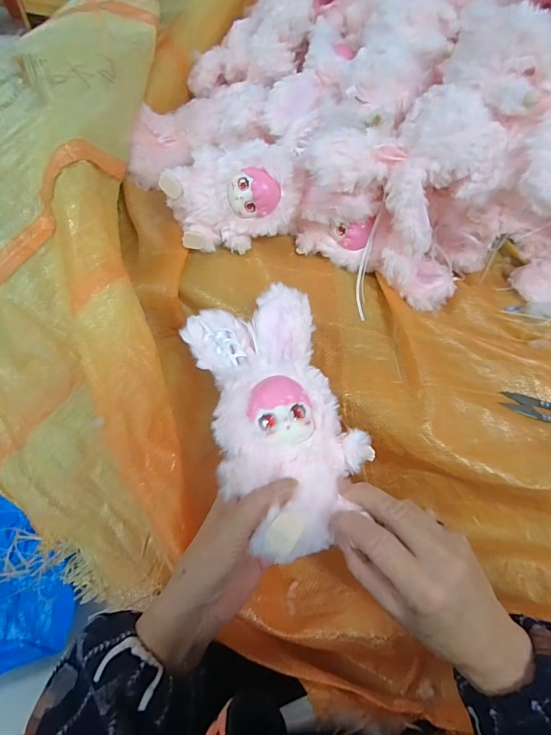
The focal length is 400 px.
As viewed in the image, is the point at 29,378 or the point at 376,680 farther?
the point at 29,378

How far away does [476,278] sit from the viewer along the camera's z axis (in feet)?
1.506

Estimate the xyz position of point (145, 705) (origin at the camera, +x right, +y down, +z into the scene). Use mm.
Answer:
(-79, 205, 243)

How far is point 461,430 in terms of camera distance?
37.6 centimetres

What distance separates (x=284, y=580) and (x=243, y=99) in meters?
0.538

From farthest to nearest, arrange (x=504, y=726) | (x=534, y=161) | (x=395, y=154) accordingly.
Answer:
(x=395, y=154) > (x=534, y=161) > (x=504, y=726)

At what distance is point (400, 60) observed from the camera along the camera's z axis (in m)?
0.397

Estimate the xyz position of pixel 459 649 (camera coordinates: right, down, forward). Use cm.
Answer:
(11.1, 17.1, 24.3)

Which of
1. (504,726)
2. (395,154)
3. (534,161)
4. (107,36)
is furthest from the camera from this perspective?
(107,36)

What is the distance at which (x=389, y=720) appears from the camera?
31.8 centimetres

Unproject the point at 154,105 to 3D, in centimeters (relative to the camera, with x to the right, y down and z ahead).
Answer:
(-15.8, -34.1, 52.1)

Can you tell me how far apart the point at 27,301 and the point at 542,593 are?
0.550 m

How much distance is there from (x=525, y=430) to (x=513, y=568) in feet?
0.410

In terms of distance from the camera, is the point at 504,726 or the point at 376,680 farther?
the point at 376,680

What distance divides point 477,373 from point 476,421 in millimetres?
52

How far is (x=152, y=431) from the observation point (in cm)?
35.1

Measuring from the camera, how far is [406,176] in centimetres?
37.8

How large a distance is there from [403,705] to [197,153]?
1.781 ft

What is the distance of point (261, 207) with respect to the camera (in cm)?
43.6

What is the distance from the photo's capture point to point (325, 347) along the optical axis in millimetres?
413

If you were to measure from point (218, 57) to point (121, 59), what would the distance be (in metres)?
0.172

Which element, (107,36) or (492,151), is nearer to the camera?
(492,151)

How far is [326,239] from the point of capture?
1.546 feet
